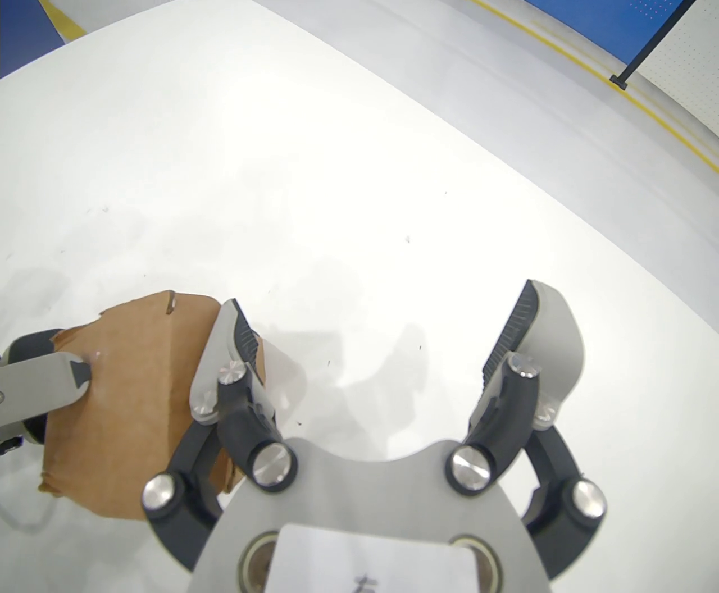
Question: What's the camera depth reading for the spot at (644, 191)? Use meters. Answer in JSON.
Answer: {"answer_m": 1.462}

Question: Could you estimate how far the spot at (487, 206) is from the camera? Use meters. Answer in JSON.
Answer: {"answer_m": 0.312}

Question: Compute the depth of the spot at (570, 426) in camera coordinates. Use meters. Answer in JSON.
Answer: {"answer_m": 0.227}

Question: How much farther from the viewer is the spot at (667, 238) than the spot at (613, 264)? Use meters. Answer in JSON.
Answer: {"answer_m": 1.034}

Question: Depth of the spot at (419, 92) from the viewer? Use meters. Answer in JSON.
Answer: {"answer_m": 1.451}

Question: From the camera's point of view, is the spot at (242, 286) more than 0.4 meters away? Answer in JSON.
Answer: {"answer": false}

